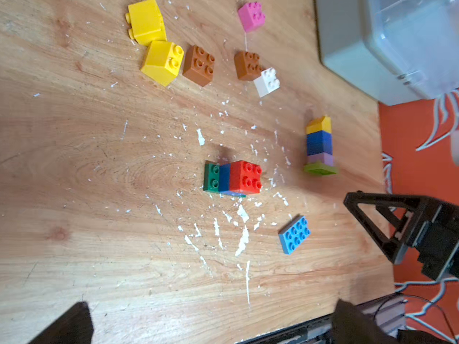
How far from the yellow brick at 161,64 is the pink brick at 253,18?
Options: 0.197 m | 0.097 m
0.197 m

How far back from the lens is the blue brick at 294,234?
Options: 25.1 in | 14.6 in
14.6 in

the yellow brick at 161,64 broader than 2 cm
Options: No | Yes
Yes

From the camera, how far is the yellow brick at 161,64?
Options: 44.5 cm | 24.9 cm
24.9 cm

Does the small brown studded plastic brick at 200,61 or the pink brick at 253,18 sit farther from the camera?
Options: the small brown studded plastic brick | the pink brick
the pink brick

